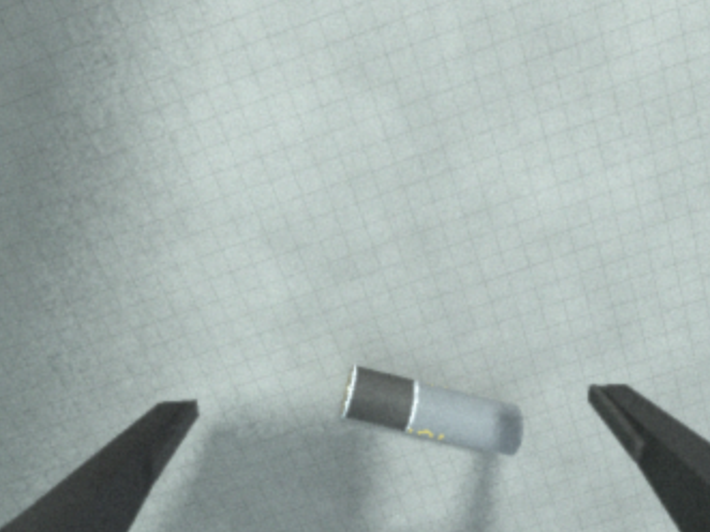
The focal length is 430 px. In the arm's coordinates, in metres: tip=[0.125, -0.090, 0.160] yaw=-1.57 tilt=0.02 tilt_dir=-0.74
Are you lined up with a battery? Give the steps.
Battery: pixel (432, 410)
Going straight down, the gripper lands at: (387, 302)
Offset right in the image ≈ 0.014 m
Offset up in the image ≈ -0.034 m
Image right, in the arm's axes = (cos(yaw), sin(yaw)) = (cos(-1.57), sin(-1.57)) = (0.001, -1.000)
Image up, in the arm's axes = (-sin(yaw), cos(yaw)) = (1.000, 0.001)
Move = offset right × image right + offset up × image up = 0.014 × (0.001, -1.000) + (-0.034) × (1.000, 0.001) = (-0.034, -0.014) m
New position = tip + move = (0.125, -0.090) + (-0.034, -0.014) = (0.091, -0.104) m
Length of the move = √((-0.034)² + (-0.014)²) = 0.037 m
Lined up (within 0.02 m)? 0.037 ≥ 0.02, so no
